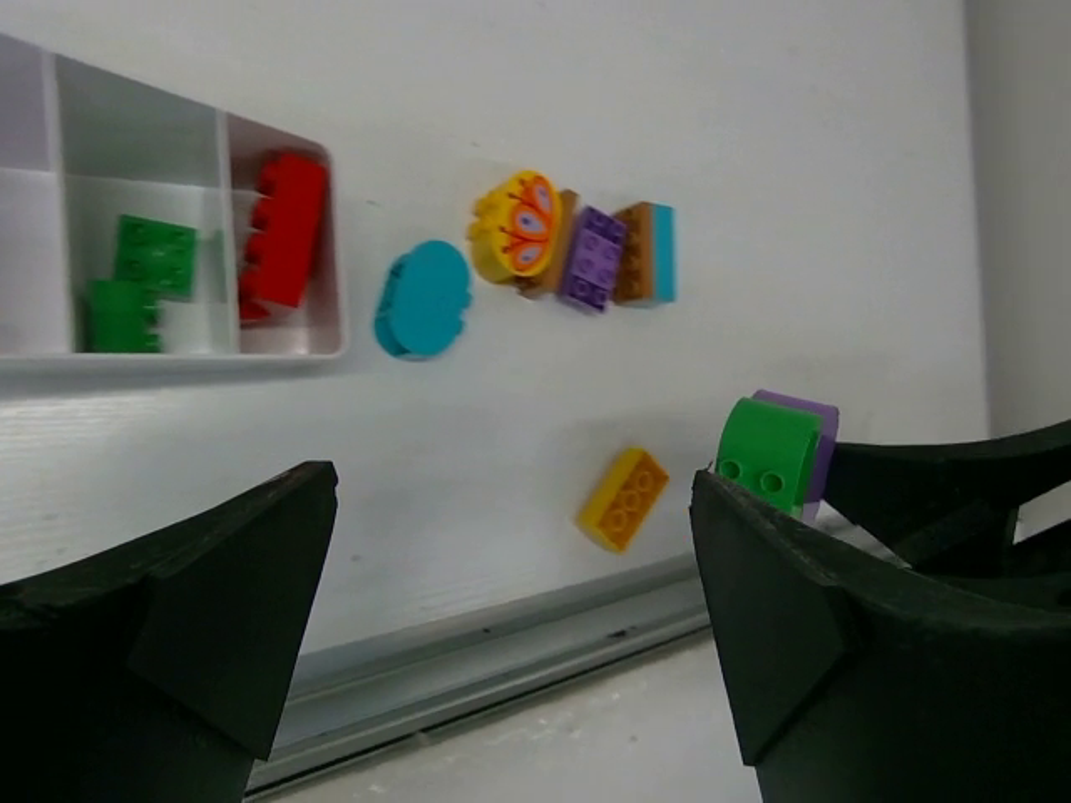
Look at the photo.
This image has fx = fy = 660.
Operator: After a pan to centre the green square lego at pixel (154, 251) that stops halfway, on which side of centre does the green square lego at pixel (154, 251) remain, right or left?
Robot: Left
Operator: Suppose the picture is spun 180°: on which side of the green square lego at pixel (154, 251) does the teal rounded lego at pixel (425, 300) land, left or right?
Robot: Left
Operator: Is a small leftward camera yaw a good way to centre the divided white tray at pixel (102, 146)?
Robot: Yes
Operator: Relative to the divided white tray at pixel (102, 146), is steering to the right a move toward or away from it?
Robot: Away from
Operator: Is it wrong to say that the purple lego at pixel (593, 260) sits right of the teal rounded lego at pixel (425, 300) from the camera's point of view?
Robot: No
